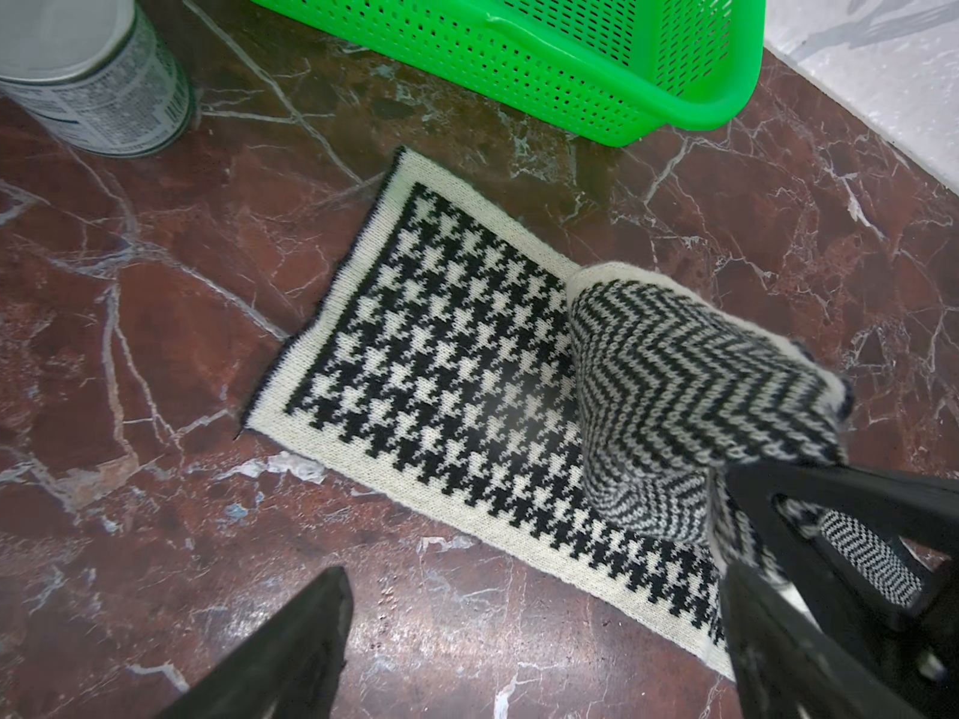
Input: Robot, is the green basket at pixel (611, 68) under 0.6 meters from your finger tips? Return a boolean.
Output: true
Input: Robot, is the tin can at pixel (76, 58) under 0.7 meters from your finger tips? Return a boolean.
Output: true
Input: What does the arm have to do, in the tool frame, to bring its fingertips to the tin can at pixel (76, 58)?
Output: 0.198 meters left, 0.118 meters up, 0.148 meters forward
